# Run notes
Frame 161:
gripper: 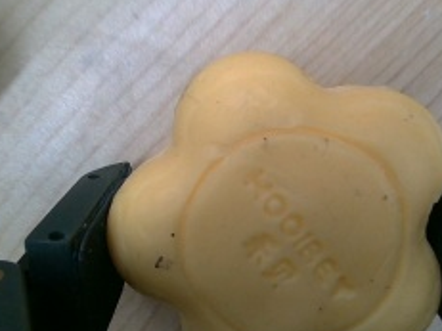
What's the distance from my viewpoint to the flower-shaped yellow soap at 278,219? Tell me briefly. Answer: About 67 mm from the camera.
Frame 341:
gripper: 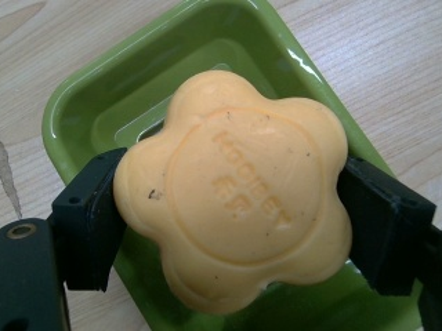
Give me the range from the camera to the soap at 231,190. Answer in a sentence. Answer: It's about 68 mm away.
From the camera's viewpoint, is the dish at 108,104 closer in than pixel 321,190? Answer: no
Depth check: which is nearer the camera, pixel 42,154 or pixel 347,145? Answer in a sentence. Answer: Pixel 347,145 is the nearer one.
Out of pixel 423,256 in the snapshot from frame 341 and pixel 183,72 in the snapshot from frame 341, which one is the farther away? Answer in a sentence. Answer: Pixel 183,72 in the snapshot from frame 341 is further.
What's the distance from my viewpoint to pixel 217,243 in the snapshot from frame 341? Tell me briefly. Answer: Roughly 69 mm.
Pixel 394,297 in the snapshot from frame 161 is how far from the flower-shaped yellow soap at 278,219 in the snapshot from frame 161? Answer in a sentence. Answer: My estimate is 26 mm.
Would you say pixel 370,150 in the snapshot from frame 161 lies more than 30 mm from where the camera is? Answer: yes
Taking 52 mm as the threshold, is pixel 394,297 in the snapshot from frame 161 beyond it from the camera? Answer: yes
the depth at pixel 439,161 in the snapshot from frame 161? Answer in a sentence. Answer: That's 72 mm.
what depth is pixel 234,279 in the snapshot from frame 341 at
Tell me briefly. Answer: Roughly 71 mm from the viewpoint.
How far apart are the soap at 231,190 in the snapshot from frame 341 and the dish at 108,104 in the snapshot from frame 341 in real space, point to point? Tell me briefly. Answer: Straight line: 75 mm.
